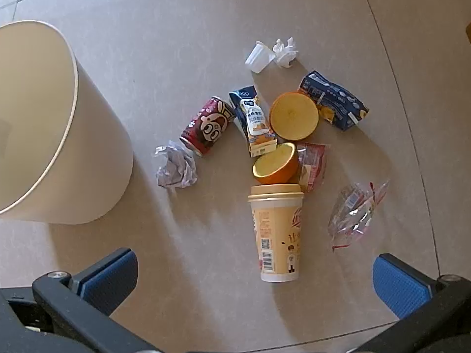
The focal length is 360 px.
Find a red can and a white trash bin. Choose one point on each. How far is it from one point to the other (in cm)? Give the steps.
Red can: at (215, 115), depth ≈ 53.5 cm
White trash bin: at (24, 139), depth ≈ 50.8 cm
Offset in the image plane ≈ 32.5 cm
Depth offset = 53.5 - 50.8 = 2.7 cm
Straight-line distance = sqrt(offset in the image plane^2 + depth offset^2) = sqrt(32.5^2 + 2.7^2) = 32.6 cm
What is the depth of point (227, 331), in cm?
51.7
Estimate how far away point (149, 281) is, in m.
0.531
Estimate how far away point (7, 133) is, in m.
0.471
